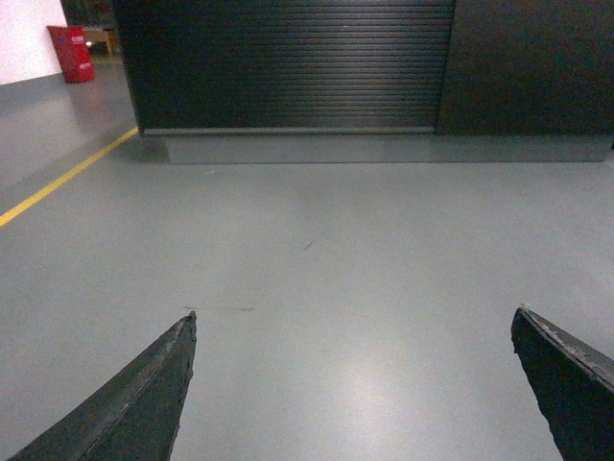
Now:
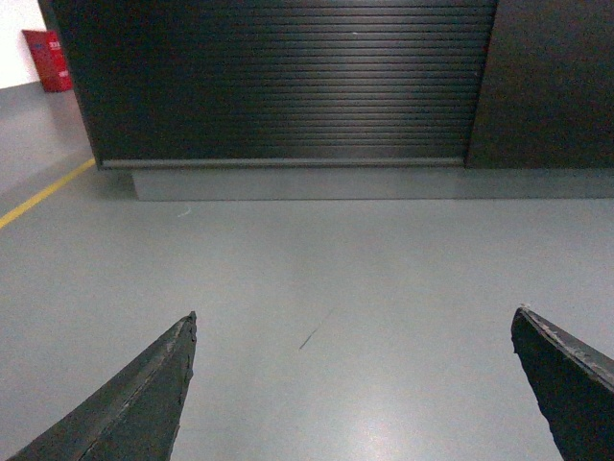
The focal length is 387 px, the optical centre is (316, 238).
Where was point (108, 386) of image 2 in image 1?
on the gripper
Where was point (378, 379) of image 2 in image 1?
[368, 304]
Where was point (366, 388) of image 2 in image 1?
[358, 309]
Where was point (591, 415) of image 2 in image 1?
on the gripper
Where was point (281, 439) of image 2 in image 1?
[290, 341]
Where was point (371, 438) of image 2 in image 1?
[361, 341]
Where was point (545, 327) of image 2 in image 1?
on the gripper
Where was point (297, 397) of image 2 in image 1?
[303, 315]
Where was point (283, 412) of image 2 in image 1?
[291, 325]
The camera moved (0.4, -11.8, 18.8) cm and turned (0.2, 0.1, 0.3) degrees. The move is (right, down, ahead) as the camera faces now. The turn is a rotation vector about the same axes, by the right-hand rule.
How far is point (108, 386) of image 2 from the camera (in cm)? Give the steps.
Match in image 1: it moves with the camera, so can't triangulate
Estimated depth ~ 7.3 cm
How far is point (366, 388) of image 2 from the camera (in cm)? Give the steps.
Match in image 1: (358, 309)
Lens distortion: small
Corrected for the turn = (358, 309) rotated by (-0.2, -0.1, -0.3) degrees = (358, 310)
Disparity in y = 310 - 388 = -78 px
Pixels from centre = 310 - 238 = 72 px
Depth = (focal length * move down - pixels from centre * move ahead) / disparity = (387 * (-11.8) - 72 * 18.8) / (-78) = (-4566.6 - 1353.6) / (-78) = -5920.2 / (-78) = 75.9 cm
